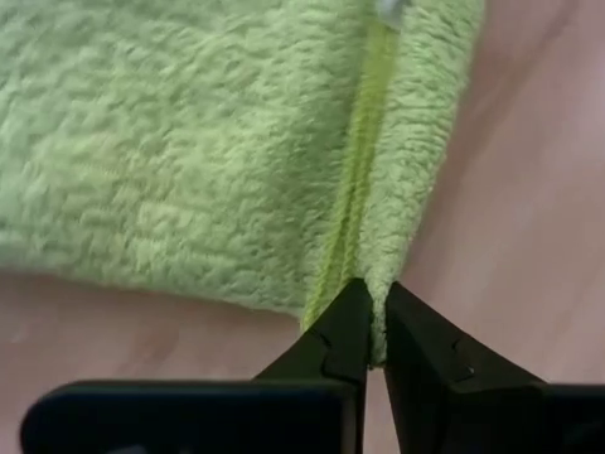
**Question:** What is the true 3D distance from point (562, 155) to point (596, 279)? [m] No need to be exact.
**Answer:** About 0.06 m

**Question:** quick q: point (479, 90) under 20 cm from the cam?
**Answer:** Yes

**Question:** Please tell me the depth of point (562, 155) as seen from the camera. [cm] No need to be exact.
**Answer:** About 15 cm

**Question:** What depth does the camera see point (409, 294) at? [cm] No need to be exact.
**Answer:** About 9 cm

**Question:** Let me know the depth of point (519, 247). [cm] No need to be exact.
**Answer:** About 15 cm

